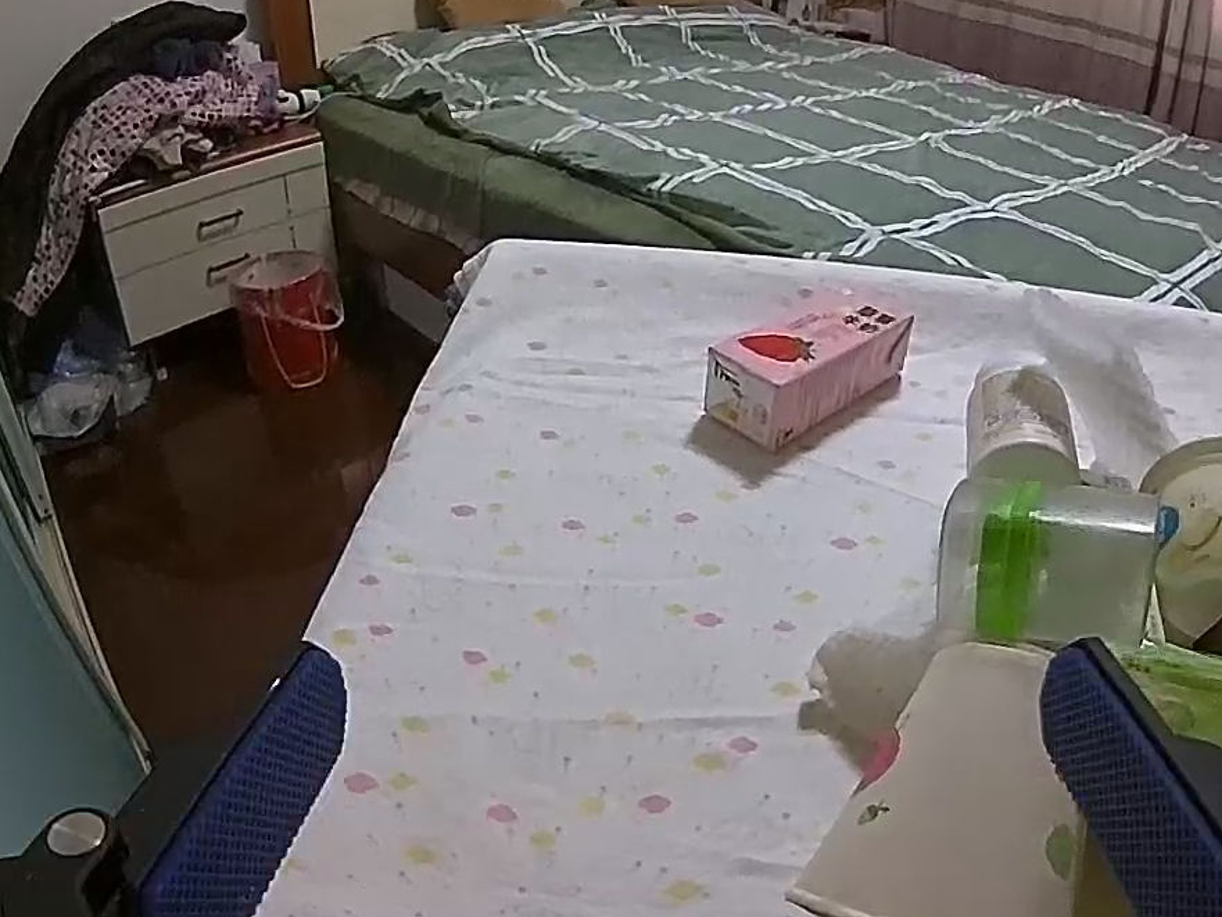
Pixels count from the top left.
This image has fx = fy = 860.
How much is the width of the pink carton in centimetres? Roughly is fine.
approximately 6 cm

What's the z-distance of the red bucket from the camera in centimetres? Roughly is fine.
approximately 173 cm

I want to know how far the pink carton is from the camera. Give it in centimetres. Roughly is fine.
approximately 41 cm

